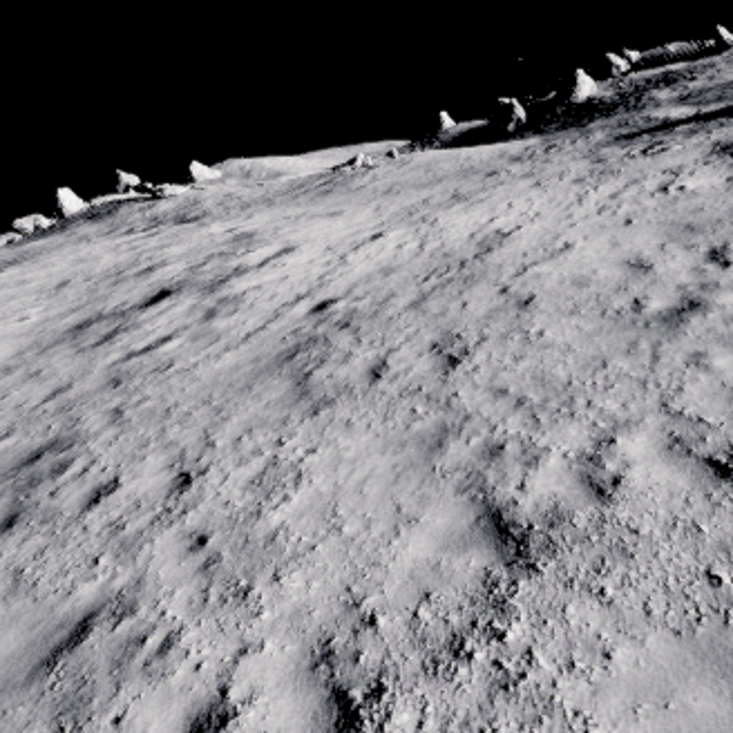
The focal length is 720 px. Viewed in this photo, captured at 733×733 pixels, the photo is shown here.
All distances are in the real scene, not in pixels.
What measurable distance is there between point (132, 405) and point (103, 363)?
8.32ft

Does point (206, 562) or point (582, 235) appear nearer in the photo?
point (206, 562)

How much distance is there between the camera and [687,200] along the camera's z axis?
15.4 meters

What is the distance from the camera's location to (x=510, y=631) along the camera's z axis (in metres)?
5.76

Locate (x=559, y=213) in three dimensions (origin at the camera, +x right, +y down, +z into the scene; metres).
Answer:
(4.48, -3.64, 16.75)

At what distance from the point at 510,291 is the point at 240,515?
6.70 m

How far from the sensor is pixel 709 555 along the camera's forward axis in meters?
6.07

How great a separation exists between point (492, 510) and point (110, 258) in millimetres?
19342

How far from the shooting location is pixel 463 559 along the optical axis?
6.57 m

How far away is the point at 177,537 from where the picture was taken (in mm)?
7762

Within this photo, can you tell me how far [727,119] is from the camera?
25.2 meters

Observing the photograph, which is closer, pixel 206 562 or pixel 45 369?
pixel 206 562

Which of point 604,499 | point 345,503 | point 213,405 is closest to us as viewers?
point 604,499

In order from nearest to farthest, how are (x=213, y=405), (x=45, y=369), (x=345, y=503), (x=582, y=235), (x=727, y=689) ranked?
(x=727, y=689), (x=345, y=503), (x=213, y=405), (x=45, y=369), (x=582, y=235)

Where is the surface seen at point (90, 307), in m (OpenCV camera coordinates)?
(-6.81, -1.49, 17.15)

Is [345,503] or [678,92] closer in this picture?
[345,503]

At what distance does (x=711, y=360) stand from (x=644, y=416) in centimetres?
150

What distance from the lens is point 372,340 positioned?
11.7 metres

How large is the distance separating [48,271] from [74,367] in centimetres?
994

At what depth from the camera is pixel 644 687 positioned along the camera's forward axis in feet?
16.8

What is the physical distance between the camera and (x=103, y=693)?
5968 mm

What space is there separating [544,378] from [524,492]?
2443 millimetres

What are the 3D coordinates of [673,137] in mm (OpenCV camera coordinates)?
(10322, -7819, 24173)
